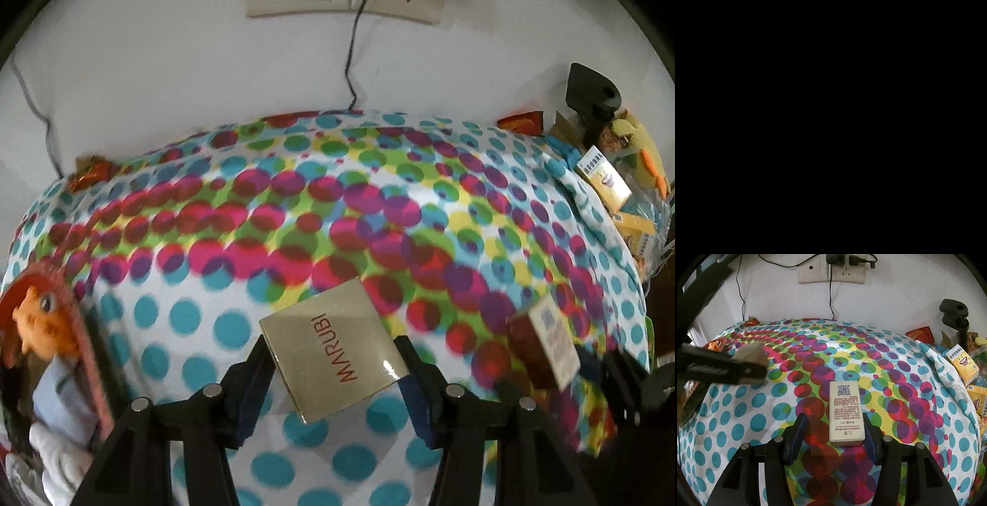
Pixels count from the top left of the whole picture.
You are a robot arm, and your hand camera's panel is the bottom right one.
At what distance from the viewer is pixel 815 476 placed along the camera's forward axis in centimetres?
8.9

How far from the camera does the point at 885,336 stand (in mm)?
243

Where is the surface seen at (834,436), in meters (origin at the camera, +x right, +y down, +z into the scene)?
(0.002, 0.041, 0.090)

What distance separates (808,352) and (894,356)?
158 mm

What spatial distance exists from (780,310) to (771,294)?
6.7cm

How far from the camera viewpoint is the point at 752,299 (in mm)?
269

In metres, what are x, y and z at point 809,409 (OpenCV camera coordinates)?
(-0.026, 0.028, 0.135)

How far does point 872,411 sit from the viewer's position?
5.20 inches

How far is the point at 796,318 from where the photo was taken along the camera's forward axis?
31.7 centimetres

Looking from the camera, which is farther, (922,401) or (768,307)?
(768,307)

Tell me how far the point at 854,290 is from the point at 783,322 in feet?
0.72

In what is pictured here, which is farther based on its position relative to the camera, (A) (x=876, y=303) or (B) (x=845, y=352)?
(A) (x=876, y=303)

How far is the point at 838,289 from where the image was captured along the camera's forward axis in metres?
0.23

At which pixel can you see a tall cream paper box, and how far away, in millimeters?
(846, 413), 100 millimeters

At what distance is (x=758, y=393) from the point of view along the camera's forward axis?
0.492 ft

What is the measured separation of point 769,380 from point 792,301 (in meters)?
0.26

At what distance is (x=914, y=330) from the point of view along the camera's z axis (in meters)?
0.24

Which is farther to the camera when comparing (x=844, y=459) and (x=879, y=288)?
(x=879, y=288)
